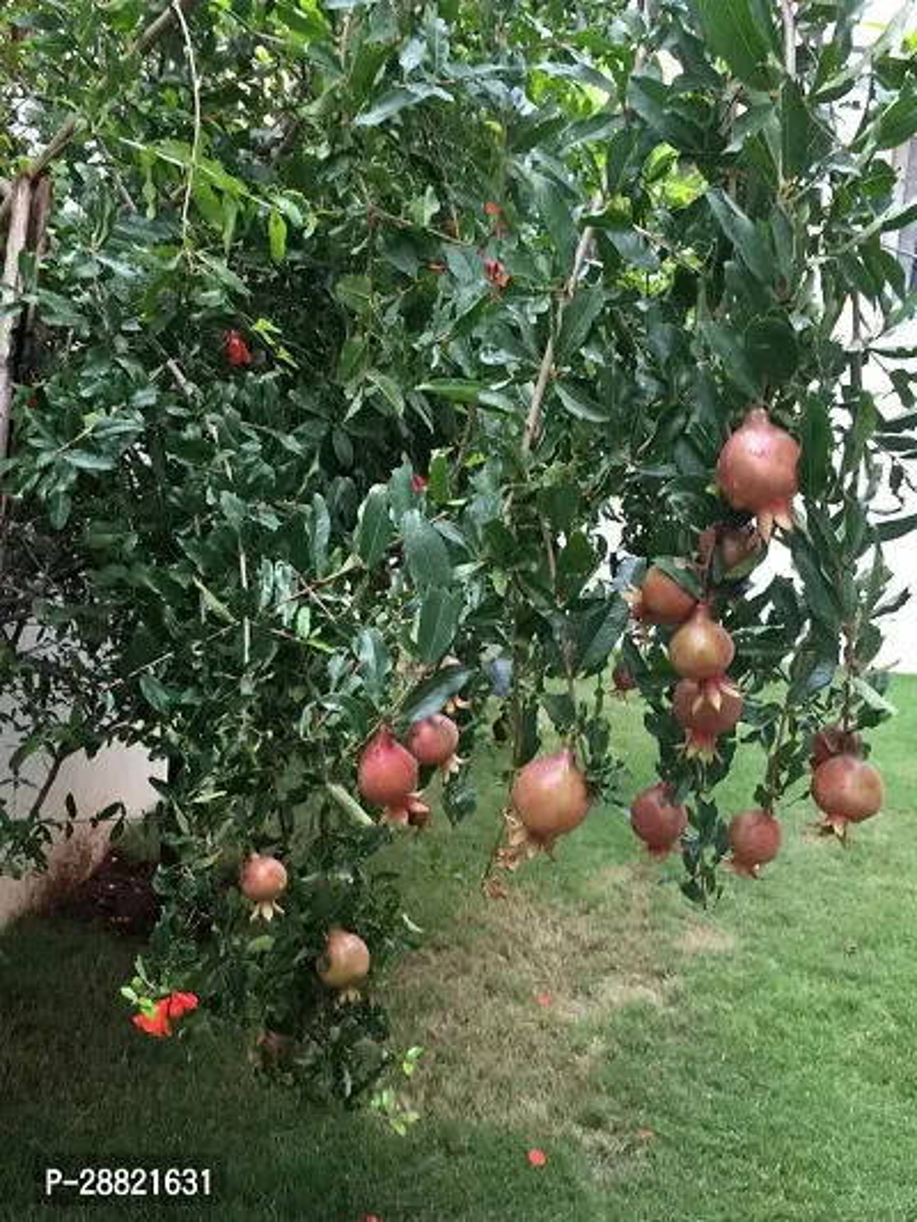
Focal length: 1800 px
What would a ruler say the ripe pomegranate at x=759, y=473 is, lengthwise?
=> ~0.10 metres
What's the ripe pomegranate at x=759, y=473's width?
=> ~0.06 metres
Guess how far the ripe pomegranate at x=759, y=473 is from the lens.
=> ~1.45 metres
